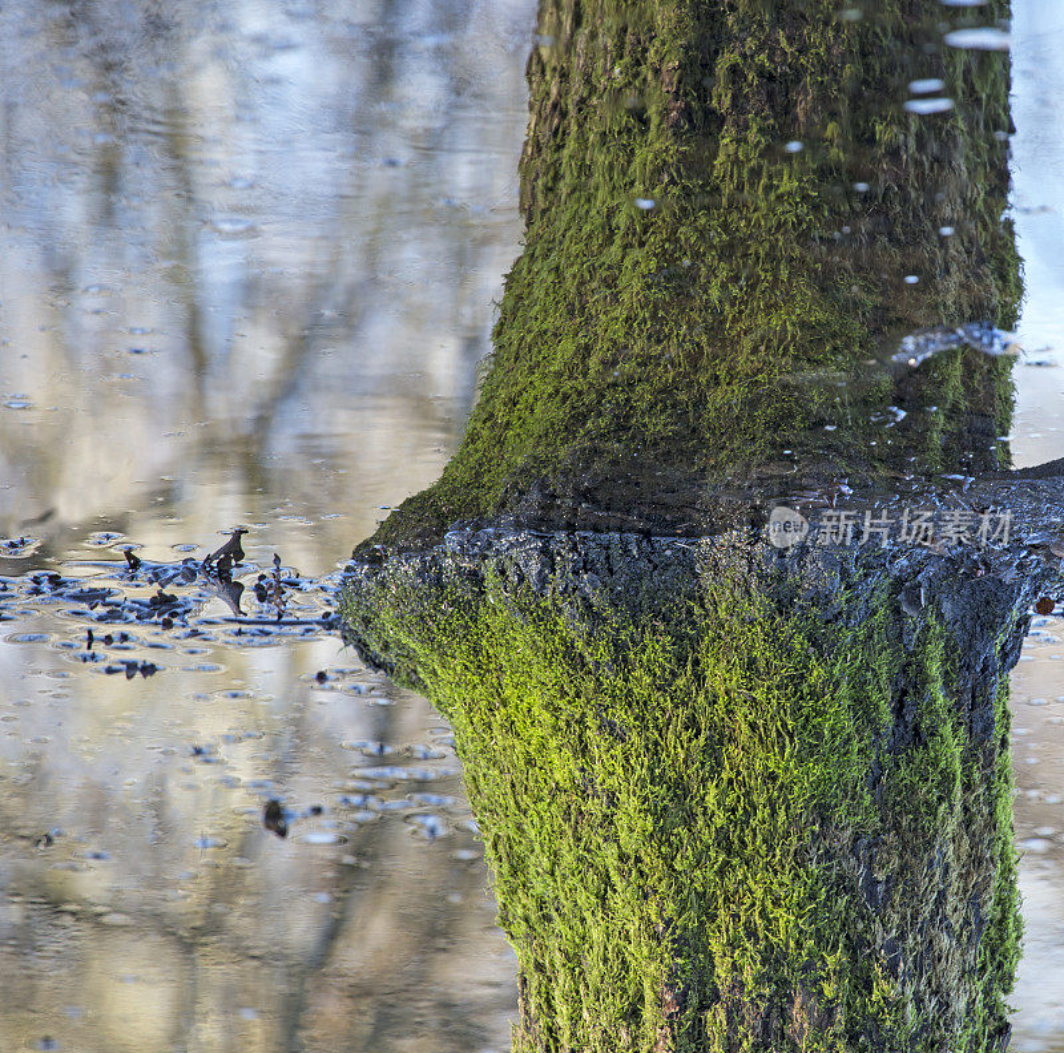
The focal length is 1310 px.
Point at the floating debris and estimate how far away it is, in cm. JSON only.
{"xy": [954, 341], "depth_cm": 83.5}
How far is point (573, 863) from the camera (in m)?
0.843
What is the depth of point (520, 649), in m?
0.839
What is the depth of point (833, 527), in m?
0.764
